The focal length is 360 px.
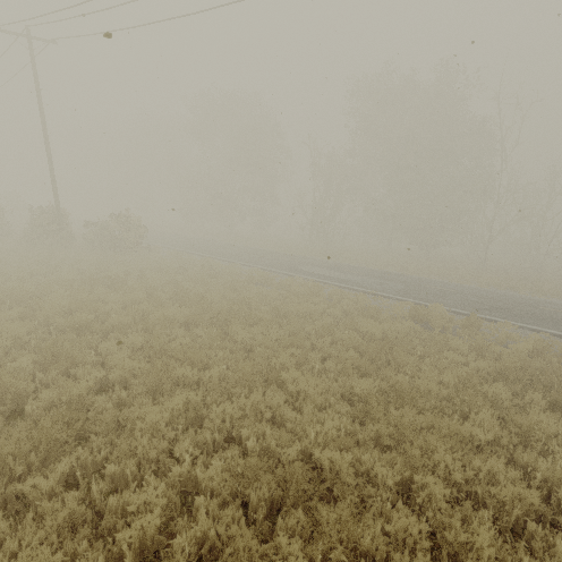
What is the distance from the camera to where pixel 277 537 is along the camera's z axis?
420cm

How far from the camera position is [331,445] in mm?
5747

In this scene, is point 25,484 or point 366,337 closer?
point 25,484

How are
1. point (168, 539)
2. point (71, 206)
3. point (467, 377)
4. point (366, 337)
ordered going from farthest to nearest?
point (71, 206)
point (366, 337)
point (467, 377)
point (168, 539)

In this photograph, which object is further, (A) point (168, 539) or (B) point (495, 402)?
(B) point (495, 402)

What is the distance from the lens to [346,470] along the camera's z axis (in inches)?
196

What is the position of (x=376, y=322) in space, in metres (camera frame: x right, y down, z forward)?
(3.01, 1.25, 11.46)

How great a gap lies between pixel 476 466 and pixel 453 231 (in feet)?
105

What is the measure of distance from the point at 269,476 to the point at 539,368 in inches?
304

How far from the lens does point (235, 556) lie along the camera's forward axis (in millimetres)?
3913

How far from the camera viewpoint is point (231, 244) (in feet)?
105

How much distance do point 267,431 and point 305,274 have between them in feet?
47.5

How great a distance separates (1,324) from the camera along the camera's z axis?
956 cm

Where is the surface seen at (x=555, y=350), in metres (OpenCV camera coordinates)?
(8.57, 2.13, 11.45)

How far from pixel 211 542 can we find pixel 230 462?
1202 millimetres

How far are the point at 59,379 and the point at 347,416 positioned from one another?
18.3 feet

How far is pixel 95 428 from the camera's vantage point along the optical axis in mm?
5849

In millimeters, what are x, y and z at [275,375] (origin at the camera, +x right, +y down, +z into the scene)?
(-101, 1940, 7739)

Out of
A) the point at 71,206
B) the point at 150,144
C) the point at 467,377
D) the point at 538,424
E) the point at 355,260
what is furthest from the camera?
the point at 71,206

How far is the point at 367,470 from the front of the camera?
18.1 feet

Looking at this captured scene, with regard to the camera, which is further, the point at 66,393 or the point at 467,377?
the point at 467,377
